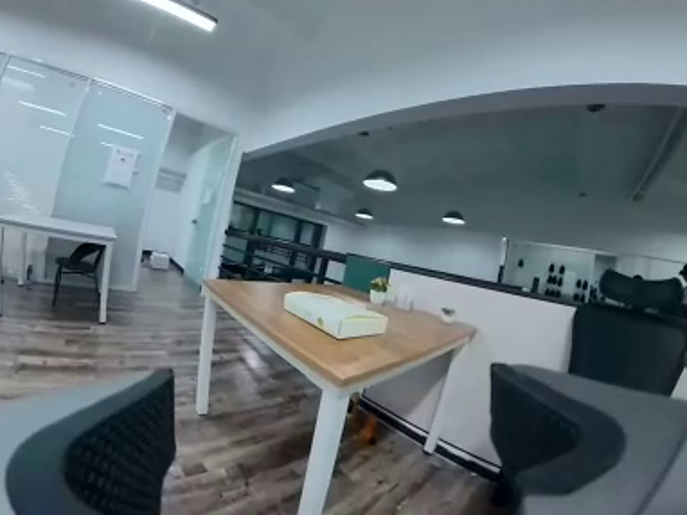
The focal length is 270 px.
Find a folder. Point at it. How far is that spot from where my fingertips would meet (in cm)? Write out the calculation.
Where the fingertips would meet: at (358, 364), depth ≈ 11.0 cm
Folder: at (337, 316), depth ≈ 82.7 cm
Ahead = object depth − fingertip depth = 82.7 − 11.0 = 71.7 cm
Right of the fingertips ≈ -1.7 cm
Down from the fingertips ≈ 18.6 cm
Straight-line distance = √(ahead² + right² + down²) = √(71.7² + (-1.7)² + 18.6²) = 74.1 cm
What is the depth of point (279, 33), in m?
2.910
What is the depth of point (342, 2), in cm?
247.1
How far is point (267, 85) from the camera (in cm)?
372.4
